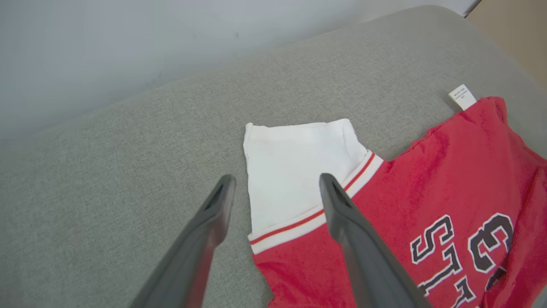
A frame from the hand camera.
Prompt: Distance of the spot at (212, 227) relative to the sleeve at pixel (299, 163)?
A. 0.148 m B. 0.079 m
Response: A. 0.148 m

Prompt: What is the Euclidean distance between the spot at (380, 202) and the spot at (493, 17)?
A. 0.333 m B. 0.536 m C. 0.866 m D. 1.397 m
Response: D. 1.397 m

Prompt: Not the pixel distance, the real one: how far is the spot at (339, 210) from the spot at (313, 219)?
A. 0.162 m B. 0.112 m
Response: B. 0.112 m

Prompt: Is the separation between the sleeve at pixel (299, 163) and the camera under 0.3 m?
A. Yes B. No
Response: A. Yes

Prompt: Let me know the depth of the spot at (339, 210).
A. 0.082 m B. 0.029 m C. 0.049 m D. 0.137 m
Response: A. 0.082 m

